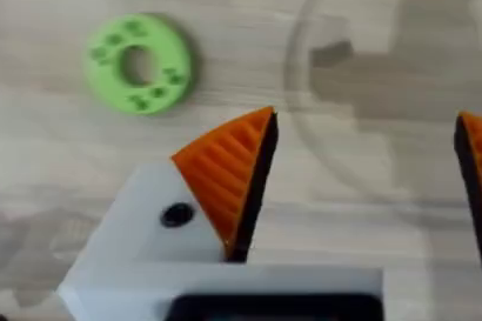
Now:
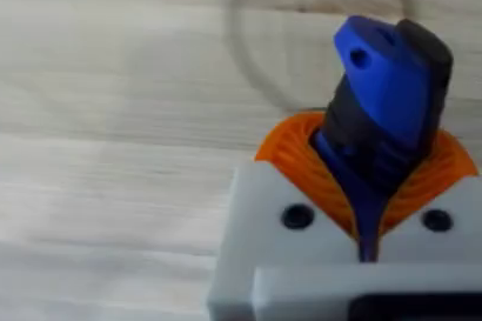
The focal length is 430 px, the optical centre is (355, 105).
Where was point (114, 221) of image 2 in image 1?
[387, 185]
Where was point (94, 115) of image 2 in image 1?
[396, 103]
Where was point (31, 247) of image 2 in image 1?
[312, 209]
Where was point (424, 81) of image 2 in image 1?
moved
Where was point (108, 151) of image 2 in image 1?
[399, 129]
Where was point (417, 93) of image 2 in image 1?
moved
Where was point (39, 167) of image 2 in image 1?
[340, 143]
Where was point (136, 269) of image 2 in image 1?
[394, 225]
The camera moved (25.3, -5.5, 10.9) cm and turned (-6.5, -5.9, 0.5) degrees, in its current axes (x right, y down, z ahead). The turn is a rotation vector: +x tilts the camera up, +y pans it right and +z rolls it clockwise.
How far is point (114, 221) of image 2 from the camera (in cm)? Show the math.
In image 1: (387, 185)
Lens distortion: small
Without the rotation = (387, 185) rotated by (6.5, 5.9, -0.5) degrees = (432, 136)
Parallax in x = 432 - 114 = 318 px
Pixels from centre = 432 - 355 = 77 px
Depth = (focal length * move right - pixels from centre * move ahead) / parallax = (430 * 25.3 - 77 * 10.9) / 318 = (10879 - 839.3) / 318 = 10039.7 / 318 = 31.6 cm
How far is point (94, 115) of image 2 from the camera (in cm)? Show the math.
In image 1: (396, 103)
Lens distortion: small
Without the rotation = (396, 103) rotated by (6.5, 5.9, -0.5) degrees = (442, 53)
Parallax in x = 442 - 94 = 348 px
Pixels from centre = 442 - 355 = 87 px
Depth = (focal length * move right - pixels from centre * move ahead) / parallax = (430 * 25.3 - 87 * 10.9) / 348 = (10879 - 948.3) / 348 = 9930.7 / 348 = 28.5 cm
